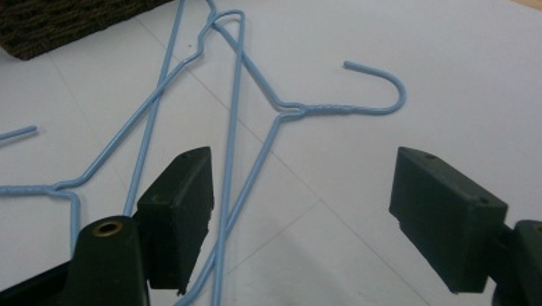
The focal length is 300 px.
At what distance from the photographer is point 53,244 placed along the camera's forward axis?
0.595ft

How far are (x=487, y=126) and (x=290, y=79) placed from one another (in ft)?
0.490

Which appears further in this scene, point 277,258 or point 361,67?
point 361,67

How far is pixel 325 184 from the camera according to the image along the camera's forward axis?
0.192 meters

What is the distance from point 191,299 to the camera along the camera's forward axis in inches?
6.17

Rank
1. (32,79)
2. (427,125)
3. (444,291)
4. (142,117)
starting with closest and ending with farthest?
(444,291) < (427,125) < (142,117) < (32,79)

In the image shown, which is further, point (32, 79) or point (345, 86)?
point (32, 79)

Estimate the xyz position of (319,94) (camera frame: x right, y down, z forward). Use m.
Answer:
(0.039, -0.046, 0.240)

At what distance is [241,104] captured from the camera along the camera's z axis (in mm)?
239

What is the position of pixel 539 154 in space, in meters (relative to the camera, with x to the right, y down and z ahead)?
(0.176, 0.001, 0.193)

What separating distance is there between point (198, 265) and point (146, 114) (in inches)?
5.19

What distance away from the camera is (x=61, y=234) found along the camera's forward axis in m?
0.185

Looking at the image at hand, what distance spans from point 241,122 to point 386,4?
20.8cm

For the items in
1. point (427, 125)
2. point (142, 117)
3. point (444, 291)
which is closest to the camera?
point (444, 291)

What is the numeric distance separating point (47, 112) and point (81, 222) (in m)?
0.116

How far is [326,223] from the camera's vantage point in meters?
0.177

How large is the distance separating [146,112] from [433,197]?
22.1cm

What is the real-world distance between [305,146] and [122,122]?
0.144 metres

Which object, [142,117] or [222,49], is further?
[222,49]

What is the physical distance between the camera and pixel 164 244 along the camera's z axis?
7.0 cm

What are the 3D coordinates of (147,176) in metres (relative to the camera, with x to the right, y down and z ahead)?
(-0.084, 0.016, 0.205)

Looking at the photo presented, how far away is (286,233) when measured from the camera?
17.5 cm

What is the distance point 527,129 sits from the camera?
0.674 feet
